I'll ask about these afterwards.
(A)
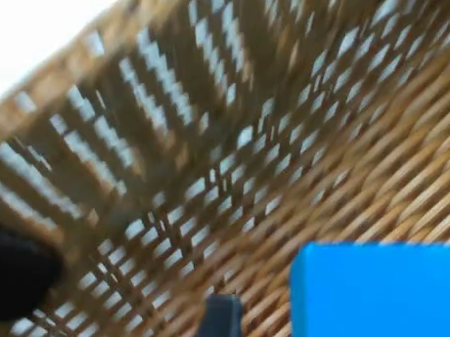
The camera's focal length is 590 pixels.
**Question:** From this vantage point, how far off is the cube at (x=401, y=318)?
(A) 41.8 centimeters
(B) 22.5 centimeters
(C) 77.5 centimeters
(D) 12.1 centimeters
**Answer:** D

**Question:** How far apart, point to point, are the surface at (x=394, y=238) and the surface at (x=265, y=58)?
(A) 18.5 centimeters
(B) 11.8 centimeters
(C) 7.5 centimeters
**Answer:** C

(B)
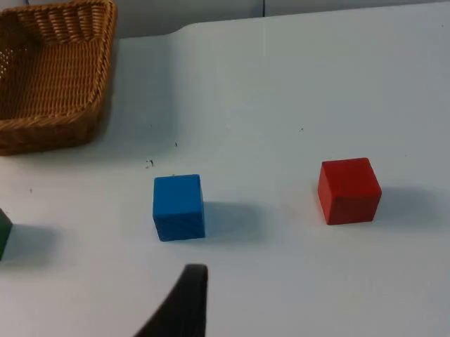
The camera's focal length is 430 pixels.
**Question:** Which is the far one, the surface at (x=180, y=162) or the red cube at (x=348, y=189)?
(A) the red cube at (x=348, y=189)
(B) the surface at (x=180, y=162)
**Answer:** B

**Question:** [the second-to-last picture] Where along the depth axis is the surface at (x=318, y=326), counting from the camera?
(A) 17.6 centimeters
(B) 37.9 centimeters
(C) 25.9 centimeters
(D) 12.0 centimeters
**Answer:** D

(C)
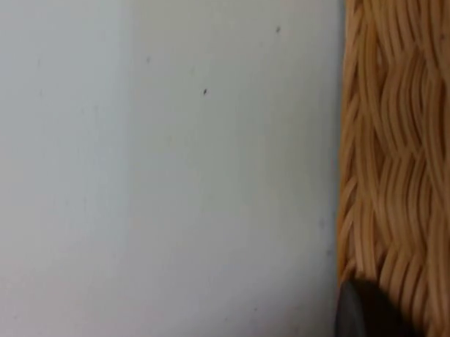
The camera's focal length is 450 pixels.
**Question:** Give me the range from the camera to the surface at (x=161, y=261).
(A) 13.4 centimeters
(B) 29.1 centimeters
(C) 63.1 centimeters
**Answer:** A

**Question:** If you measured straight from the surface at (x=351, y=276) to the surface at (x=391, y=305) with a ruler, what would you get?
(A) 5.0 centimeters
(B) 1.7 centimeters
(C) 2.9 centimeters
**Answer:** B

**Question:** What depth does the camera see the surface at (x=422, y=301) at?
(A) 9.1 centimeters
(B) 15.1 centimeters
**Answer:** A

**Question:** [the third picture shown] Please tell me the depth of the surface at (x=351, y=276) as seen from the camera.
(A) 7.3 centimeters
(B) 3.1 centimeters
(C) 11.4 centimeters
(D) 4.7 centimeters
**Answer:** C

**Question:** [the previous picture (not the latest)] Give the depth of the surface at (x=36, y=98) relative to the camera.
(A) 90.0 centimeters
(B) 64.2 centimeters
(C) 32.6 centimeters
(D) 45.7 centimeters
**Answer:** B

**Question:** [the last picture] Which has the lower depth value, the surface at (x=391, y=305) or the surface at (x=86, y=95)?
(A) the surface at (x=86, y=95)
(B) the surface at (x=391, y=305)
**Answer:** B

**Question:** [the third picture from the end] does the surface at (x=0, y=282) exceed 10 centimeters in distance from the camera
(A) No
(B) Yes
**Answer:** B

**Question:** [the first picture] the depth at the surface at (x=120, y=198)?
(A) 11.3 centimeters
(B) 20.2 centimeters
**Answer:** B

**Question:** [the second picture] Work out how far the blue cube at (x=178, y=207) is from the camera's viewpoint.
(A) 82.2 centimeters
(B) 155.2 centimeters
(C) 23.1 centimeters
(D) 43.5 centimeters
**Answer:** D

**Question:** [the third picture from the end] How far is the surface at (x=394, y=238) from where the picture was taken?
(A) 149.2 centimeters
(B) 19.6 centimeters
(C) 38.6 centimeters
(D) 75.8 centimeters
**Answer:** B

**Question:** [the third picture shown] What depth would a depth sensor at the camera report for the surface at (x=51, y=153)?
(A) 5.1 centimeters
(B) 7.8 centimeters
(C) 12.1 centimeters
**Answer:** C

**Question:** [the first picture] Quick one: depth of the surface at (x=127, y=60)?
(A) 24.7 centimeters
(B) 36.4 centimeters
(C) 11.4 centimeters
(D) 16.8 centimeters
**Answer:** D

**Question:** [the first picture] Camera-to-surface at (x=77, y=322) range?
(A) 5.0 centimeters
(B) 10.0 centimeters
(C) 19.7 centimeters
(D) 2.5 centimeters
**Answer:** C

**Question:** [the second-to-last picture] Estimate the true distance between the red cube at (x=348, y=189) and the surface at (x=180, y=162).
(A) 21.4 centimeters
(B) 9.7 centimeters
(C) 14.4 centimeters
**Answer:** A

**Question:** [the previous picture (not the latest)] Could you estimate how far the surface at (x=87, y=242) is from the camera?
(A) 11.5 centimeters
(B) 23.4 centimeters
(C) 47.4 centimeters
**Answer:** C

